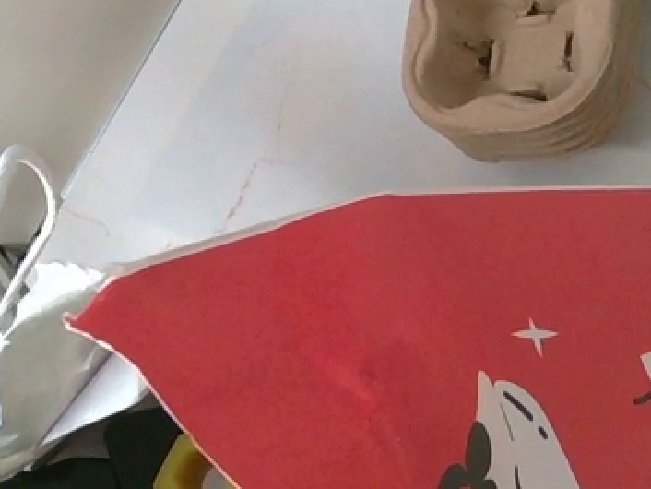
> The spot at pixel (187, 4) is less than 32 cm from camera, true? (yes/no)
No.
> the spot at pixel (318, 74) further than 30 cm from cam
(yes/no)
Yes.
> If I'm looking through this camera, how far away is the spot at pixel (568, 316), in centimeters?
14.3 cm.
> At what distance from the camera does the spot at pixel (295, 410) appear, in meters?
0.085 m.
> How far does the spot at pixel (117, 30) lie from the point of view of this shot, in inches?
29.5 in.
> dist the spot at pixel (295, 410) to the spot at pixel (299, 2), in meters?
0.533 m.
